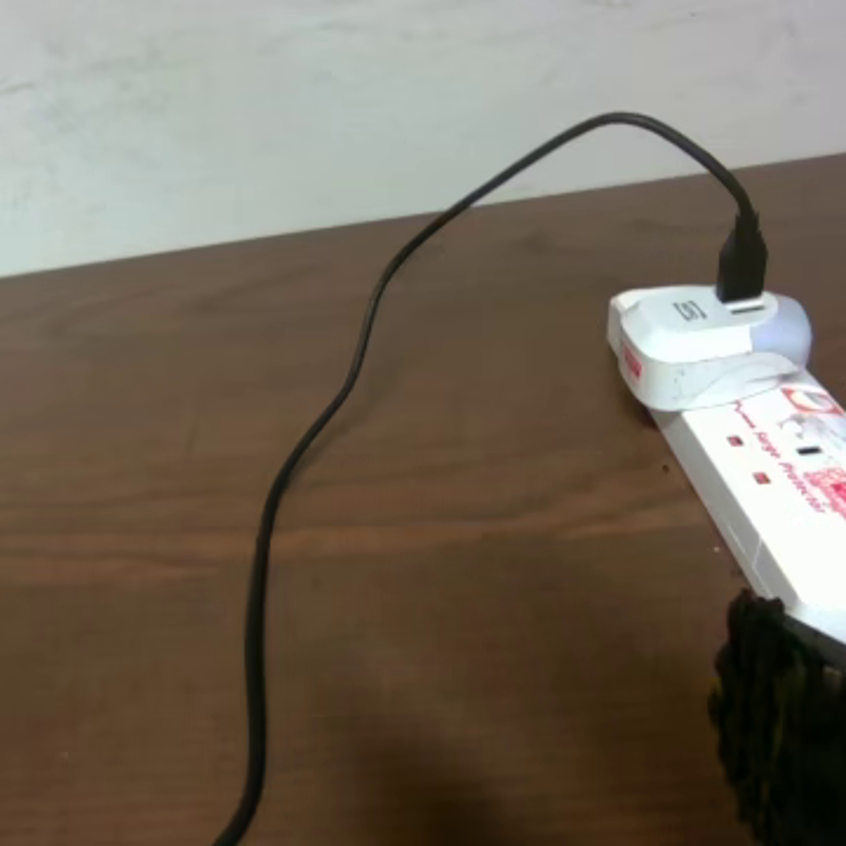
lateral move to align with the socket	6.9 inches right
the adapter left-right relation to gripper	Right
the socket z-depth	10.5 inches
